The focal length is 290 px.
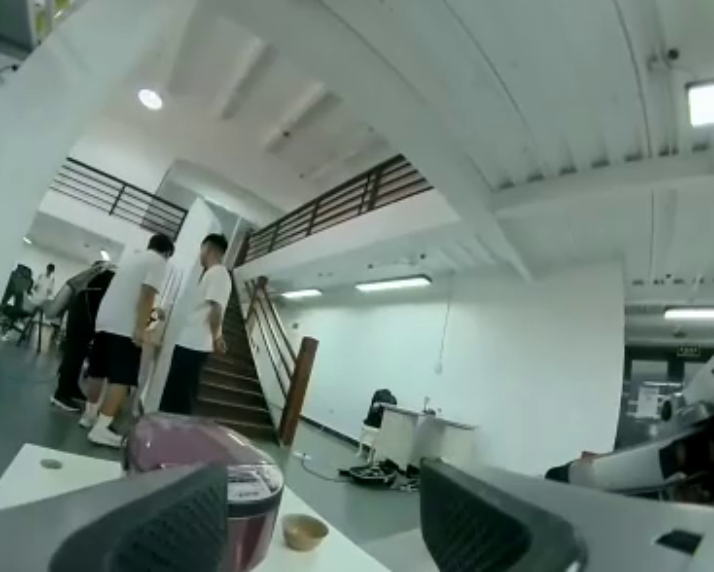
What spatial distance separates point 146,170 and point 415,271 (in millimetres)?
6270

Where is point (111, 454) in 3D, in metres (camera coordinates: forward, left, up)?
(1.352, 1.618, -1.089)

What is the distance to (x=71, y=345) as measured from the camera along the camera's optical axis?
1.800 m

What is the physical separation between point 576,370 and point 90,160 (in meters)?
8.784

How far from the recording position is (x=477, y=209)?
2214mm

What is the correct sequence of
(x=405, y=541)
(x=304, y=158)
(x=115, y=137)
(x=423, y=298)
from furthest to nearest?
(x=304, y=158) > (x=115, y=137) > (x=423, y=298) > (x=405, y=541)

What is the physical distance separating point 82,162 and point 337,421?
283.10 inches

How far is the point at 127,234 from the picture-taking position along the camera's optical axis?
5.113 m

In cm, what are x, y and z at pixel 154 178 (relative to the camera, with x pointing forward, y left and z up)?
(575.3, 459.0, 263.7)

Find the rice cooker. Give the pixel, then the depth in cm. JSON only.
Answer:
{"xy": [246, 502], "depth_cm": 32.2}

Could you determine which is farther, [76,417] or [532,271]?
[532,271]

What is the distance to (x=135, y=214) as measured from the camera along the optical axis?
5.440 metres

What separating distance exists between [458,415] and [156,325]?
3334 millimetres

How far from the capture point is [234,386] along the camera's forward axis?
3.316m

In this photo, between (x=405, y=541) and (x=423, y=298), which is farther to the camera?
(x=423, y=298)

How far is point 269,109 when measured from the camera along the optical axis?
609.3cm

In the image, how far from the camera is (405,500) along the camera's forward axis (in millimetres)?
2099

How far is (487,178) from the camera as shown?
2.198 m
